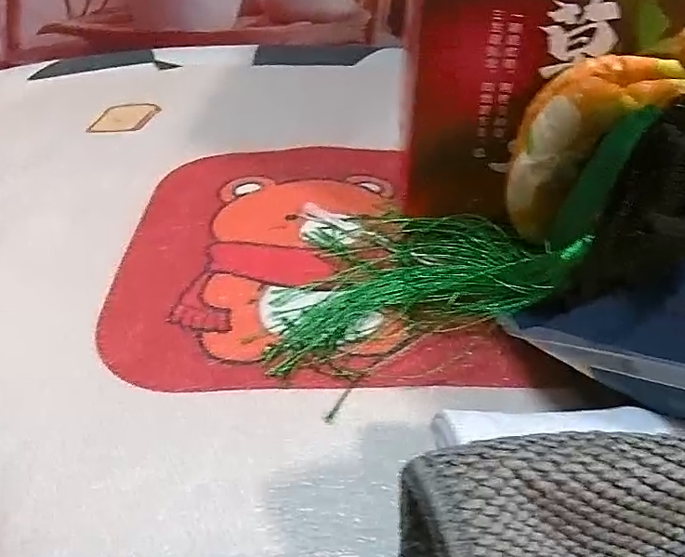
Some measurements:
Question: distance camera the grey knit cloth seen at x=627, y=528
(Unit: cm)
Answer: 12.6 cm

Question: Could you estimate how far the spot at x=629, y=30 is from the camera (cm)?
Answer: 23.4 cm

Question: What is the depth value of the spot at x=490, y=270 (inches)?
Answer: 10.1 in

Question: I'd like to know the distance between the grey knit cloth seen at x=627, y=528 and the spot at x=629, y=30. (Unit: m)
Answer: 0.188 m

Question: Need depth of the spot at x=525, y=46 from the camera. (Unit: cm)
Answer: 24.3 cm

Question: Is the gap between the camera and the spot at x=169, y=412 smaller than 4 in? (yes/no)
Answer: No

